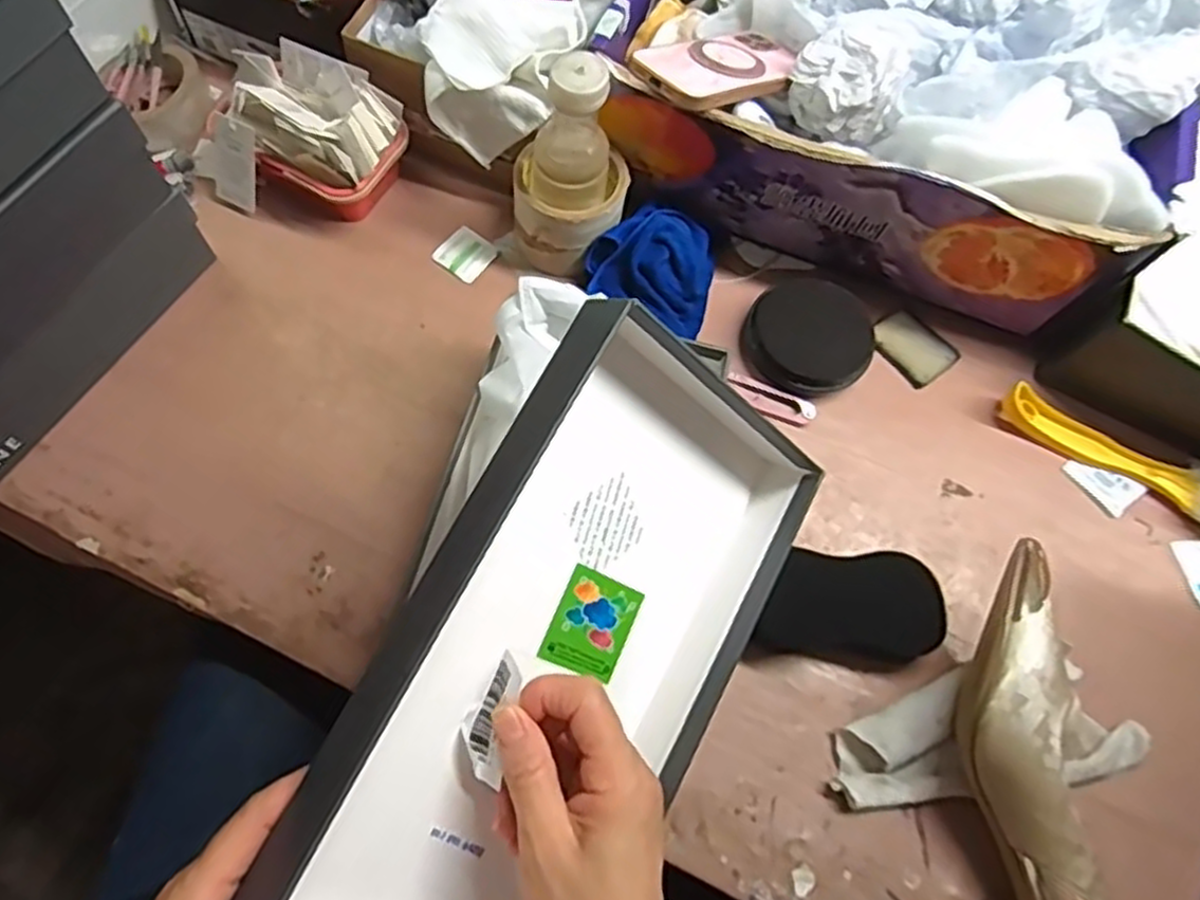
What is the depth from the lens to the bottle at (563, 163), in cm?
57.3
